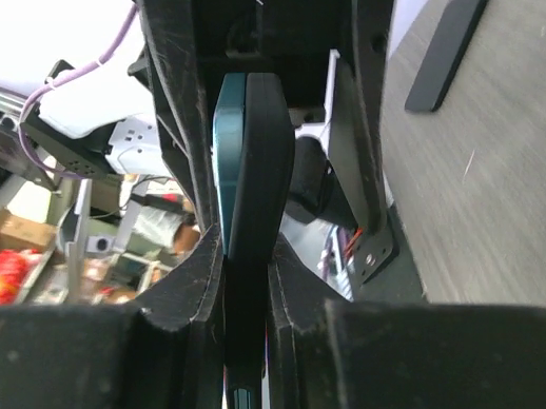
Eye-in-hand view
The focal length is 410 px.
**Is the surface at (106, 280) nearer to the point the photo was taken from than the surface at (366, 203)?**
no

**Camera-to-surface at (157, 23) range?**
around 16.2 centimetres

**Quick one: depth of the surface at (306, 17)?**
around 18.7 centimetres

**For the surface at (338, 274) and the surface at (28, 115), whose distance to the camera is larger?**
the surface at (338, 274)

